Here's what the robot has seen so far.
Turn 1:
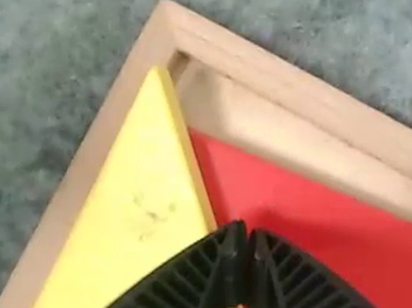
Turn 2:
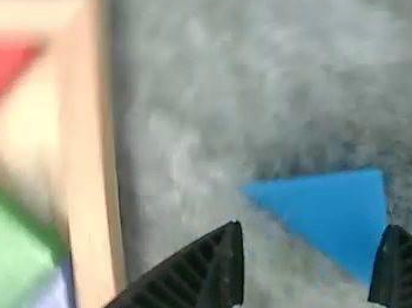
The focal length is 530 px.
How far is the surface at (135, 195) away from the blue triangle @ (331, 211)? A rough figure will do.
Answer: 5 centimetres
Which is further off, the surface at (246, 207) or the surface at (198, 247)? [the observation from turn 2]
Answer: the surface at (246, 207)
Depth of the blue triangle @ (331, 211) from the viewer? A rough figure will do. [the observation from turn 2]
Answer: 12 centimetres
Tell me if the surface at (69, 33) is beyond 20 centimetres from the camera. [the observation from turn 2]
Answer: no
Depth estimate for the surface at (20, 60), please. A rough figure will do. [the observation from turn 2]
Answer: 13 centimetres
